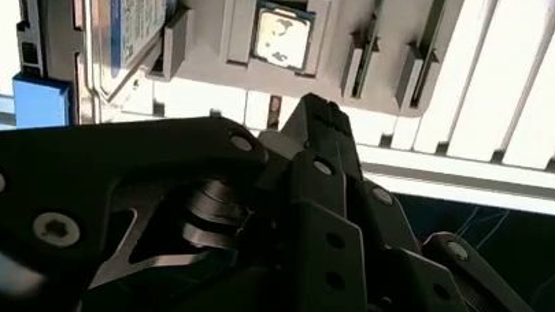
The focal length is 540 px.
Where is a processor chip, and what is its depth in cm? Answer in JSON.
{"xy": [284, 29], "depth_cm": 32.5}
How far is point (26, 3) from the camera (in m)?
0.184
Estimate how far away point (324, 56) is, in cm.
33.2
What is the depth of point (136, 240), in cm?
10.2
